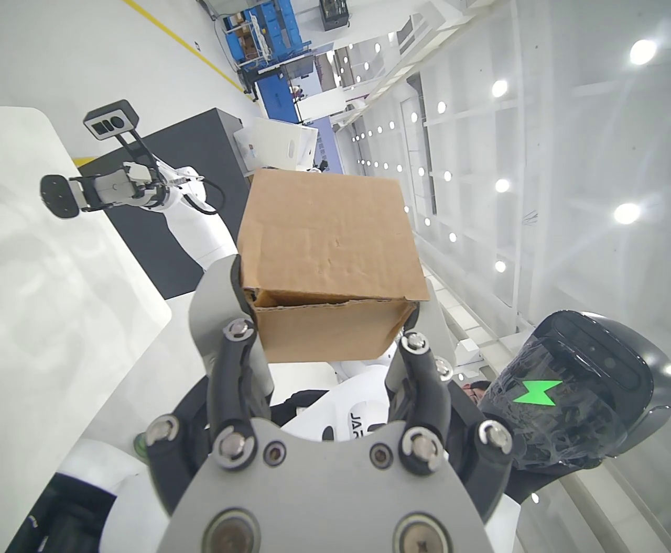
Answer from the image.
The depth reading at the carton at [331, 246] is 0.11 m.
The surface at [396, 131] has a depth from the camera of 7.86 m.
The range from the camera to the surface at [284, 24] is 5.55 m.
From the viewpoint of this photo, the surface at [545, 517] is 3.44 m away.
